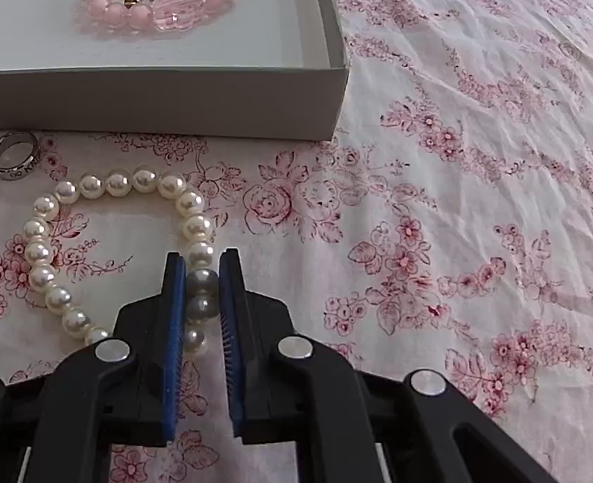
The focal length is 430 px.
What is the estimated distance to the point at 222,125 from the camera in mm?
146

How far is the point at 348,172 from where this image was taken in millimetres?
155

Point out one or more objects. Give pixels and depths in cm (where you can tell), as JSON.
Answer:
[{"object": "bench", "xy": [483, 229], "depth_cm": 15.0}, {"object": "white pearl bracelet", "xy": [92, 243]}]

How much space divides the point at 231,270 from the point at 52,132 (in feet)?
0.327

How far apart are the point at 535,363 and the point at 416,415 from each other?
0.087 metres

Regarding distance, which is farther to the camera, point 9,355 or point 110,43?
point 110,43

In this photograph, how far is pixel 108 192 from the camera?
0.137m

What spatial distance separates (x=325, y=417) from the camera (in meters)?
0.065

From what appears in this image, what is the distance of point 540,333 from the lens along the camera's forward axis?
132 millimetres

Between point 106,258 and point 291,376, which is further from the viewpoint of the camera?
point 106,258

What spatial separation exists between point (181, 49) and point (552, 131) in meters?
0.185

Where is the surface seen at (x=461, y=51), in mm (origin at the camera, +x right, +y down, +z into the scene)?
(92, -94, 202)

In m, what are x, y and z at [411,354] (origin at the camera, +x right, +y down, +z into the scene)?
(0.035, 0.035, 0.125)

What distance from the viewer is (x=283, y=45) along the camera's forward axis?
0.184 meters

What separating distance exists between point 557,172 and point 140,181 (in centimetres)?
17.6

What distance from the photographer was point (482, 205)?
155 millimetres

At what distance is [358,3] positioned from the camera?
0.701 ft

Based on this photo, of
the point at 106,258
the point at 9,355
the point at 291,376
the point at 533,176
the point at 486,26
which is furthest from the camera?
the point at 486,26
